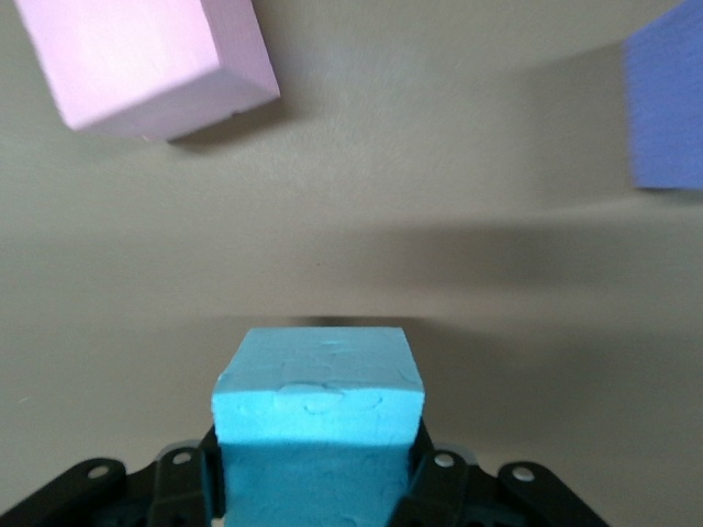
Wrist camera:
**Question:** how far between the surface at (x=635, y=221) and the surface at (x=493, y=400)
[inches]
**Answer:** 4.2 in

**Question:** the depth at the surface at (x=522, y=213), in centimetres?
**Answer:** 19.6 cm

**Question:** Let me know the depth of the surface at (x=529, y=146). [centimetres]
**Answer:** 19.0 cm

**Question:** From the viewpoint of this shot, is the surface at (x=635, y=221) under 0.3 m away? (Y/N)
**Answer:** Y

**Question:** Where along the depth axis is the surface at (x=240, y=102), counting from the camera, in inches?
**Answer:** 7.5 in

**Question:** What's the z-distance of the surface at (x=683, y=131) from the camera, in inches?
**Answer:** 5.9 in

